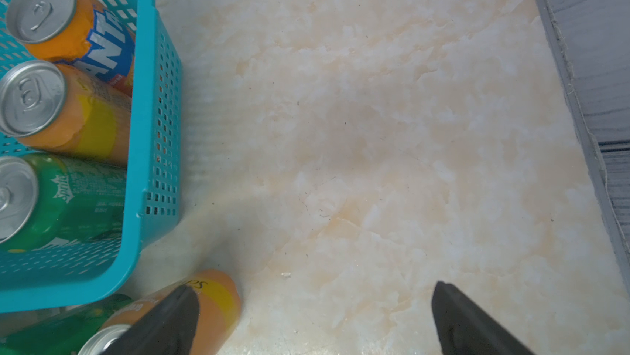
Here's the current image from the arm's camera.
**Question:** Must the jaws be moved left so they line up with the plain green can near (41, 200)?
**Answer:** yes

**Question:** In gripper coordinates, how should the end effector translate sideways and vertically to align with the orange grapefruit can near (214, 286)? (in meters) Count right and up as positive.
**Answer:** -0.091, -0.112

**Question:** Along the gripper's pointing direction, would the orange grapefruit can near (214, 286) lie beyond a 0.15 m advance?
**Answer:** no

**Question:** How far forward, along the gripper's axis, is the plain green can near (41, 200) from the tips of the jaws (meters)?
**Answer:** 0.066

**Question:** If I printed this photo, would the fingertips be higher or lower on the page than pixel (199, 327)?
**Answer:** higher

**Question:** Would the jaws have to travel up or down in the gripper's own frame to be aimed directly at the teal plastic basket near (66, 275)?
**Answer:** down

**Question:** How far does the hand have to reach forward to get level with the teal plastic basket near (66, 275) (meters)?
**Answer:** 0.055

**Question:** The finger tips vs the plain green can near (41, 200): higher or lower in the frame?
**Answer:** lower

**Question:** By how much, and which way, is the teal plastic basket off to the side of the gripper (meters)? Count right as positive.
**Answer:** -0.178

